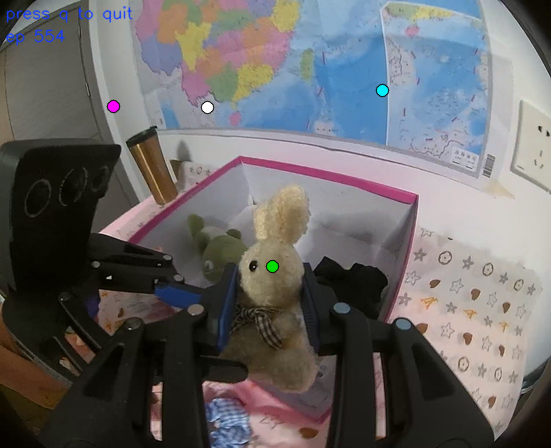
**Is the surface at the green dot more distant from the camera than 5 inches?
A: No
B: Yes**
A

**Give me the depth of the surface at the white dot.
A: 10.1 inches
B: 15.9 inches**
B

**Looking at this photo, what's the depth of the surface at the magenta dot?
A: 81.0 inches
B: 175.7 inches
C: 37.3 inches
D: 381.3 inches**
C

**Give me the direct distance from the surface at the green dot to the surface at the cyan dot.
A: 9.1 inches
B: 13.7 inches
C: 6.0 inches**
A

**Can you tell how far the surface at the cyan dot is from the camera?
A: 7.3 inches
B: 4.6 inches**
A

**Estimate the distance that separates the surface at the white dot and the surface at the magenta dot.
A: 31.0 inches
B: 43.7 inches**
B

